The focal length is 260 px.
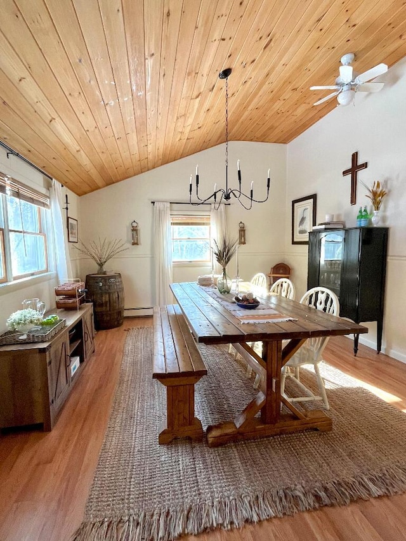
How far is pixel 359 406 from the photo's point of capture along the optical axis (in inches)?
79.8

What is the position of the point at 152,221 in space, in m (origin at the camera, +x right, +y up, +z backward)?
(-0.87, 0.85, -4.58)

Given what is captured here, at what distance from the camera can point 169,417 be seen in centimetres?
169

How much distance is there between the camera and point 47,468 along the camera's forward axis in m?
1.50

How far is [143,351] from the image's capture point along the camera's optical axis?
3.16 meters

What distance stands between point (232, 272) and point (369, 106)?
302cm

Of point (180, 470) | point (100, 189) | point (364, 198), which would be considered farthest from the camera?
point (100, 189)

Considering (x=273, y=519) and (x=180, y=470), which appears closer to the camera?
(x=273, y=519)

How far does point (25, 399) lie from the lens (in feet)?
5.80

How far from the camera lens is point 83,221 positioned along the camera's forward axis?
4402mm

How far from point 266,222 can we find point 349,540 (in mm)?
4382

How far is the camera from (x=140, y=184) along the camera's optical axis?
14.8ft

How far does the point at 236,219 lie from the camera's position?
4.84m

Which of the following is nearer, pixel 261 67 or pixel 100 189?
pixel 261 67

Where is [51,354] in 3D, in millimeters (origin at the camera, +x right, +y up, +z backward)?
(-1063, -586, -1849)

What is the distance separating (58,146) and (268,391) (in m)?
2.68

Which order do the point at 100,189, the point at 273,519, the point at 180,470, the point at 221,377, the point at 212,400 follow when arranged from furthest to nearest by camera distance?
the point at 100,189
the point at 221,377
the point at 212,400
the point at 180,470
the point at 273,519

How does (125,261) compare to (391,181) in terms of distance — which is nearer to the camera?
(391,181)

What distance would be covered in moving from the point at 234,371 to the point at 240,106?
308 cm

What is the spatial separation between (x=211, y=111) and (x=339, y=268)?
95.1 inches

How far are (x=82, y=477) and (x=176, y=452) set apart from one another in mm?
519

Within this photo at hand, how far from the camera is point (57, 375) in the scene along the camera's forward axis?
1955 mm

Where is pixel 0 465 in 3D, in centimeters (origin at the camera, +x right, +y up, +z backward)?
(-117, -113, -153)
